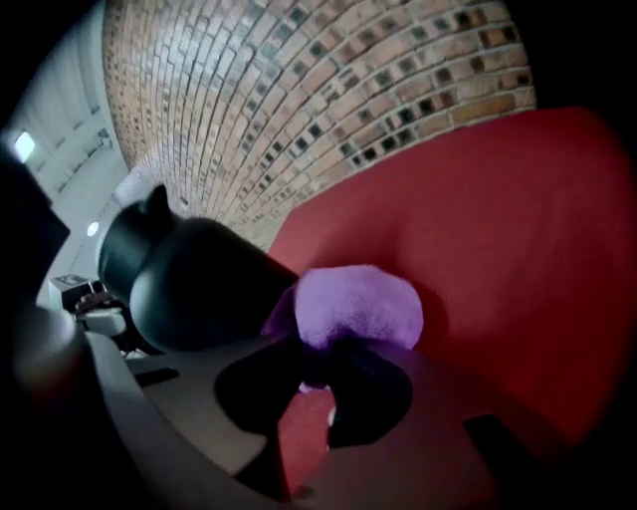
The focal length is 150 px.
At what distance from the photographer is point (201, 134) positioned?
53.8 cm

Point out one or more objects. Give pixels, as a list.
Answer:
- bunched purple cloth [358, 304]

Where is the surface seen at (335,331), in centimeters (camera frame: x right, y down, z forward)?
(1.1, 4.7, 8.3)

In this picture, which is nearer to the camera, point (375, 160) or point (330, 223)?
point (330, 223)

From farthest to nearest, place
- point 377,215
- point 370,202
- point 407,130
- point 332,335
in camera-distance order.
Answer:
point 407,130 > point 370,202 > point 377,215 > point 332,335

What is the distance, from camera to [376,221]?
20.0 centimetres

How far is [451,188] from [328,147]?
1.632ft

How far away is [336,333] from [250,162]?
83.5 centimetres

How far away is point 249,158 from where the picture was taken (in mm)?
634

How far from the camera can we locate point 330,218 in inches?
11.47

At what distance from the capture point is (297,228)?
385 millimetres

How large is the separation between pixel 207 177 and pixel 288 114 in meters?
0.758

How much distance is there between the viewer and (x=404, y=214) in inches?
6.71

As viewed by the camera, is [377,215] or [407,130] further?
[407,130]

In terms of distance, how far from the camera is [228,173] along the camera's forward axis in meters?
0.755

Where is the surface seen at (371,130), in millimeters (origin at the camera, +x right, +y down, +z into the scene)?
(180, -399, 399)

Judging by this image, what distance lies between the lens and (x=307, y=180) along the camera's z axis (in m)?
0.669

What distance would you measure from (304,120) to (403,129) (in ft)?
1.106
